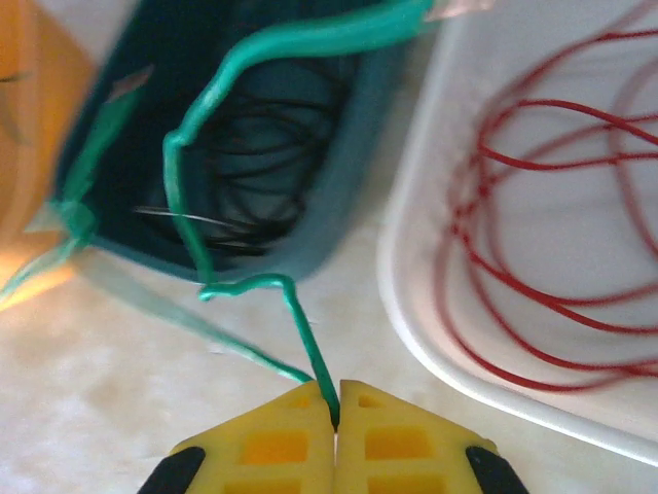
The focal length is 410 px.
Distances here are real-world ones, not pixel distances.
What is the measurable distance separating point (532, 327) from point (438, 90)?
111mm

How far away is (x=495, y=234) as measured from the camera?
0.20 meters

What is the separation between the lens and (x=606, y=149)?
193mm

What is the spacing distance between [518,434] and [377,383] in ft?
0.21

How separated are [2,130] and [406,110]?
0.34m

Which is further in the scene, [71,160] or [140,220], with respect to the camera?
[140,220]

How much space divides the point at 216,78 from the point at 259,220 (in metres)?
0.12

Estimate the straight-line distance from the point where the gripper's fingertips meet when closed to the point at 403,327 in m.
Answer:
0.05

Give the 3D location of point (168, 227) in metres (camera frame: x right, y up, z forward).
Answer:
(-0.101, 0.015, 0.254)

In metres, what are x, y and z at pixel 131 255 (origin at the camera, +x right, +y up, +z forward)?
(-0.089, -0.002, 0.181)

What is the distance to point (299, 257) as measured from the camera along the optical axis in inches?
6.76

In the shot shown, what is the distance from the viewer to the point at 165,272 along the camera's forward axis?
0.565 feet

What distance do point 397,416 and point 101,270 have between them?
0.26 m

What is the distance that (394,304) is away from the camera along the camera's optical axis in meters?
0.14

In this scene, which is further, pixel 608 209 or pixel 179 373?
pixel 179 373

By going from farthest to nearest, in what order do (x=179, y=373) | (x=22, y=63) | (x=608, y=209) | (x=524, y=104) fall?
(x=22, y=63) > (x=179, y=373) > (x=524, y=104) > (x=608, y=209)

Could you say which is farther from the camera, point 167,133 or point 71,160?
point 167,133

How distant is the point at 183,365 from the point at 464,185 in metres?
0.18

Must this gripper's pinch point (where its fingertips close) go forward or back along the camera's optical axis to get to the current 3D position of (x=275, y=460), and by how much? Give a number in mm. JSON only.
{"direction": "back", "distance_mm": 25}

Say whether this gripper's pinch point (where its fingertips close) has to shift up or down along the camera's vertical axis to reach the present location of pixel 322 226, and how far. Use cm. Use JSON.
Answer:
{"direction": "up", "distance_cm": 4.6}

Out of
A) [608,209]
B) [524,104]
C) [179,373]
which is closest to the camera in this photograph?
[608,209]

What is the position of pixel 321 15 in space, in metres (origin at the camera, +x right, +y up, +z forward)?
(-0.005, 0.159, 0.272)

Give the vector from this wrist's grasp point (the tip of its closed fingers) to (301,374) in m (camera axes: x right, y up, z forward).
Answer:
(-0.015, -0.028, 0.115)

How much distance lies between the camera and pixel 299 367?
0.22m

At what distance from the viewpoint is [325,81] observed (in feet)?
0.84

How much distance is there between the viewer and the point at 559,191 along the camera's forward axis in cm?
19.4

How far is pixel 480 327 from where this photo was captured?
0.613 ft
